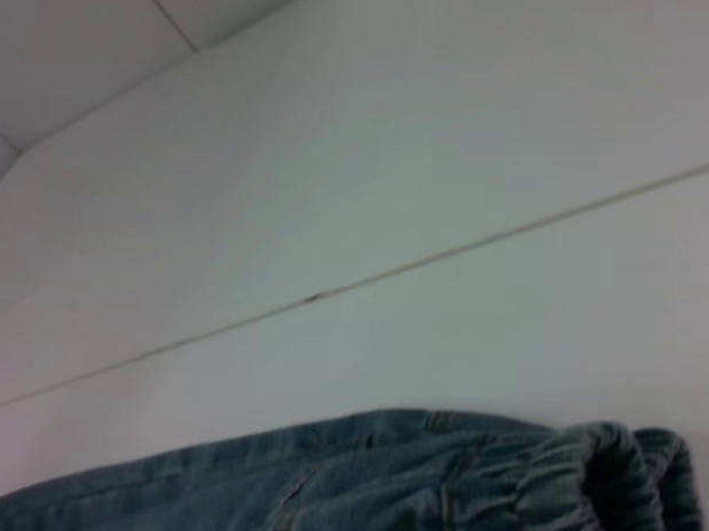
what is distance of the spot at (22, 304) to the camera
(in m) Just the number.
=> 0.69
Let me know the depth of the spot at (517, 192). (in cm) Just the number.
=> 38
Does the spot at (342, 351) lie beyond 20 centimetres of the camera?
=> yes
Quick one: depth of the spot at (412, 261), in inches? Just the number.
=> 16
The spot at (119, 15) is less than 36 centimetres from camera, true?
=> no
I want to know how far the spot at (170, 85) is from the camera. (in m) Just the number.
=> 0.93
